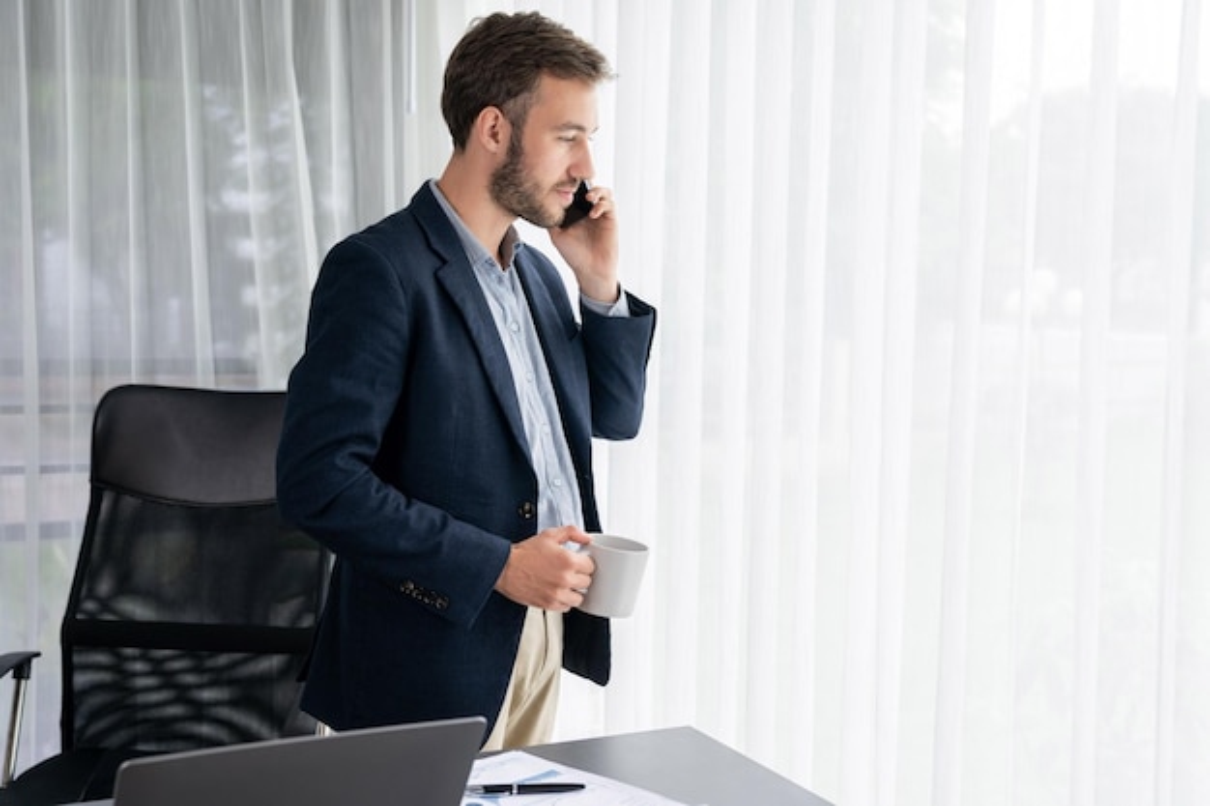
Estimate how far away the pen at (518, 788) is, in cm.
123.6
